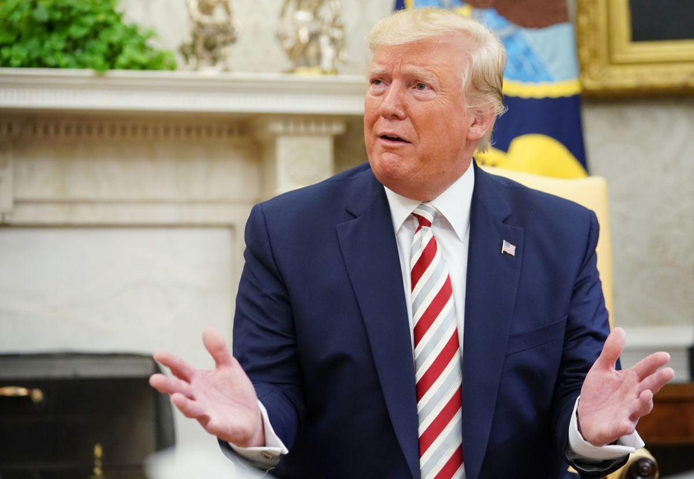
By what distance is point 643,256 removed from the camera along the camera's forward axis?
7.87 meters

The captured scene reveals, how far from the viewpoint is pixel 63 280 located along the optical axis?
7367 mm

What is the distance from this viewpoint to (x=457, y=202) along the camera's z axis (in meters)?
3.83

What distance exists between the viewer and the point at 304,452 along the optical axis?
3.68 m

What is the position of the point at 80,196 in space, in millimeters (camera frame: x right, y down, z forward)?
(-1067, -170, 7309)

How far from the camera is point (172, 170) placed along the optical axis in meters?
7.45

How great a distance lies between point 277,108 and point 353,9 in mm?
843

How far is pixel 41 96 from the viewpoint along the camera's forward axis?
6.74 meters

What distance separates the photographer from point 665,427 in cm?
657

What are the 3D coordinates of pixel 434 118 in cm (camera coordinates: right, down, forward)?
(18, -24, 370)

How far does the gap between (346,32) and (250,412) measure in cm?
483

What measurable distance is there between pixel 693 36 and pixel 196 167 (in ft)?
6.98

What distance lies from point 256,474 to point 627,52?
15.6ft

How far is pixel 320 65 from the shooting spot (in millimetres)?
7141

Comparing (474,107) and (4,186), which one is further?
(4,186)

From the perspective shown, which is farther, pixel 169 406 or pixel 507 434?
pixel 169 406

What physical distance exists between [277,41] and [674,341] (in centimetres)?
206

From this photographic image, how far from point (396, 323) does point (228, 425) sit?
733 millimetres

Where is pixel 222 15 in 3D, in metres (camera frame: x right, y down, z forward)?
(-0.51, -0.91, 7.48)

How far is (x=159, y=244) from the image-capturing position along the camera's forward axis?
7531mm

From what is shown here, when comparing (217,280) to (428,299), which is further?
(217,280)
